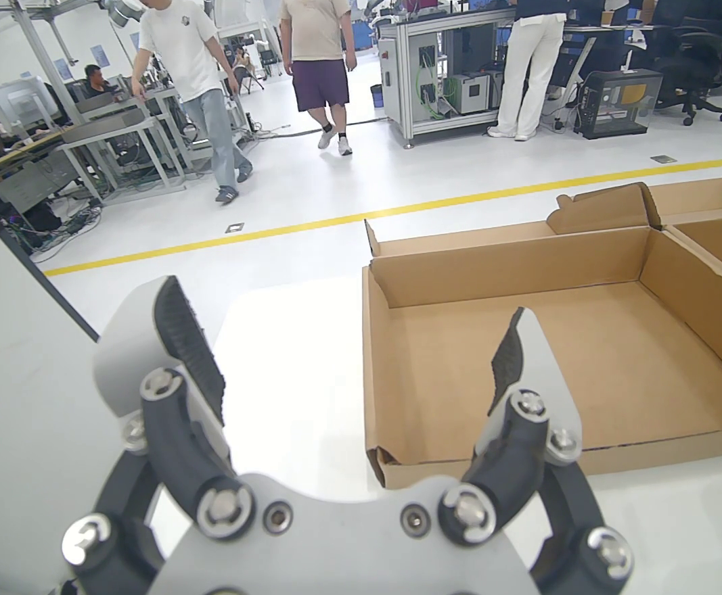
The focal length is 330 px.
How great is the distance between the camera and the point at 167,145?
10.174 ft

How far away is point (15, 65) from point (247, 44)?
137.70 inches

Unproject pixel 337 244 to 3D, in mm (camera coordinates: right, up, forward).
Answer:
(-139, 313, 1905)

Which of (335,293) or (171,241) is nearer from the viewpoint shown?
(335,293)

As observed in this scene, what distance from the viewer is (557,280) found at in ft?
1.239

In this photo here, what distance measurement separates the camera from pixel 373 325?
30.3cm

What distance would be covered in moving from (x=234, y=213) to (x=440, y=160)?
66.18 inches

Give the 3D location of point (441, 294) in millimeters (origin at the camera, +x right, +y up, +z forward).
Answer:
(96, 4, 391)

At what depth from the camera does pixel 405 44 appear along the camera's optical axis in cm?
244.5

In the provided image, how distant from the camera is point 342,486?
0.262 metres

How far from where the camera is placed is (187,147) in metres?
3.327

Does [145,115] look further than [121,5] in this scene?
Yes

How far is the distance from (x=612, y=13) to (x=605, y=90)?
1.783 feet

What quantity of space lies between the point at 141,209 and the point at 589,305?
136.93 inches

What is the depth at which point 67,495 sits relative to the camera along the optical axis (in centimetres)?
41.4

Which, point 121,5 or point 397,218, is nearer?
point 397,218

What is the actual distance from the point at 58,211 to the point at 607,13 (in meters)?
5.342

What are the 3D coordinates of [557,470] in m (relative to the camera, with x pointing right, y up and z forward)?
(0.048, -0.042, 0.078)

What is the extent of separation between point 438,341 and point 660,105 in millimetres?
3912

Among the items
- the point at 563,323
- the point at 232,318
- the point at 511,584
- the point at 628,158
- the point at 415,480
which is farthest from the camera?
the point at 628,158

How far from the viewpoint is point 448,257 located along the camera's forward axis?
373 millimetres

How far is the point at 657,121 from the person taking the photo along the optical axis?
2.614 meters

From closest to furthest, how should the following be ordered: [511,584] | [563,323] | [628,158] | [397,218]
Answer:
1. [511,584]
2. [563,323]
3. [397,218]
4. [628,158]
